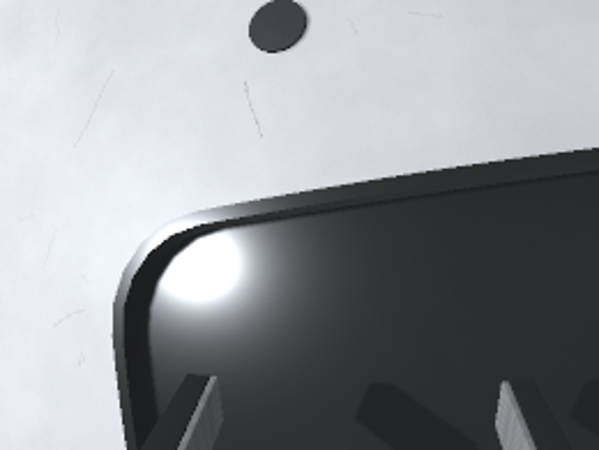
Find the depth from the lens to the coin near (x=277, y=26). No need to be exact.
Close to 23 centimeters.
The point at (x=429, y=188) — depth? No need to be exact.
Looks like 19 centimeters.
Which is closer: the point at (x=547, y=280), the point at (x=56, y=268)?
The closer one is the point at (x=547, y=280).
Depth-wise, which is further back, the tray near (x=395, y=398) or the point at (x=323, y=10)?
I think the point at (x=323, y=10).
